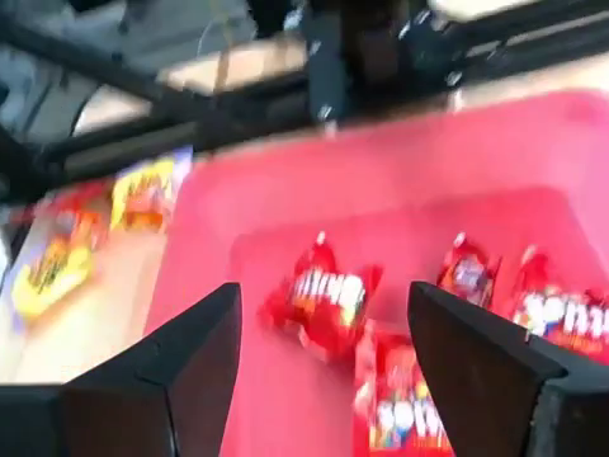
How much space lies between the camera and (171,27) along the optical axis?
2.579 m

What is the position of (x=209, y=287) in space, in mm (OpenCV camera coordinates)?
(-63, 39, 273)

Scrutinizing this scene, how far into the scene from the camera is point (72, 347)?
297 millimetres

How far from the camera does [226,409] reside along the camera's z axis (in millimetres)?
88

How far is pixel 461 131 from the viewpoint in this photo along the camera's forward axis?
25.2cm

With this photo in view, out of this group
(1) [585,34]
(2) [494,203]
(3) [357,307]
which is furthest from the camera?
(1) [585,34]

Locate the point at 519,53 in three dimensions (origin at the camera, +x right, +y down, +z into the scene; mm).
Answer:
(180, -146, 348)

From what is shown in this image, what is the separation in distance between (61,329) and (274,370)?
0.592 feet

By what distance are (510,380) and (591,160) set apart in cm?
22.9

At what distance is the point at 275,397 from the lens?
0.779ft

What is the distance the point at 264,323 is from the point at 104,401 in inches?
8.95

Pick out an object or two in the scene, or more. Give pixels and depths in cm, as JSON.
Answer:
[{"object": "red tray", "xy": [387, 165], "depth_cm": 27.3}]

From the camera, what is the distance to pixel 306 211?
1.003 ft

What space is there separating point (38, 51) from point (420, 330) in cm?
34.9

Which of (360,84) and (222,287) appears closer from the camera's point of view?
(222,287)

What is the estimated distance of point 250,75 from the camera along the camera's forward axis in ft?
1.520

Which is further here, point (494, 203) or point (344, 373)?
point (494, 203)

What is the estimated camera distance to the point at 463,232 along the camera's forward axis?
27.1 centimetres
